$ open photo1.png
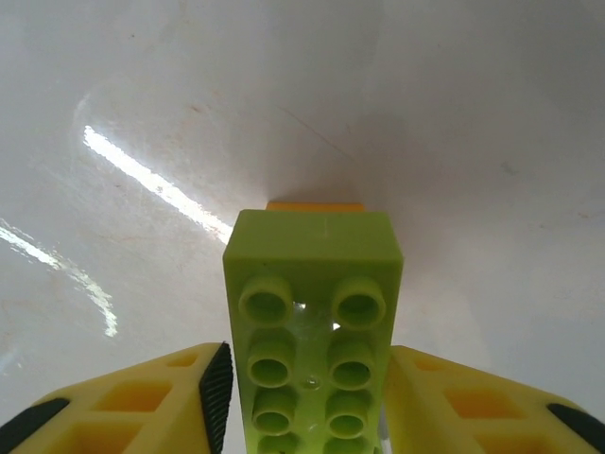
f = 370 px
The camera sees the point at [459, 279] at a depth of 13.4 cm.
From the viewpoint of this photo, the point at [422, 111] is 10.7 cm away.
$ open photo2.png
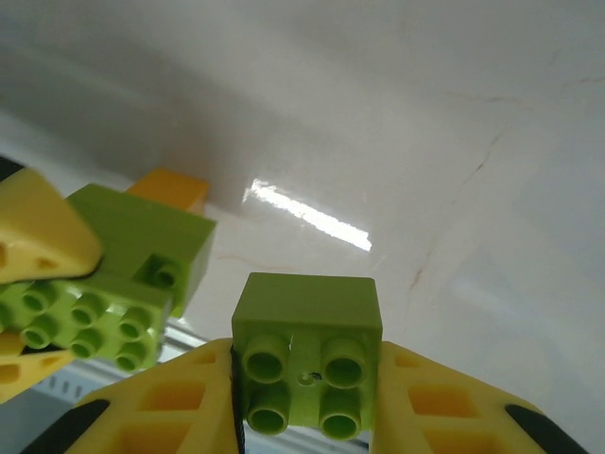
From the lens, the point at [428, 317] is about 24.4 cm away.
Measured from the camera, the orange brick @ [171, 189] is 19.6 cm away.
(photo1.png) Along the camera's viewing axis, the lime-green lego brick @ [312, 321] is 7.2 cm out.
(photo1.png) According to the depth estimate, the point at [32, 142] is 11.7 cm from the camera.
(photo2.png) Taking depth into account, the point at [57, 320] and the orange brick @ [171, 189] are 8.9 cm apart.
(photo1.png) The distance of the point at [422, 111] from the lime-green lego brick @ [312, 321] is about 7.1 cm.
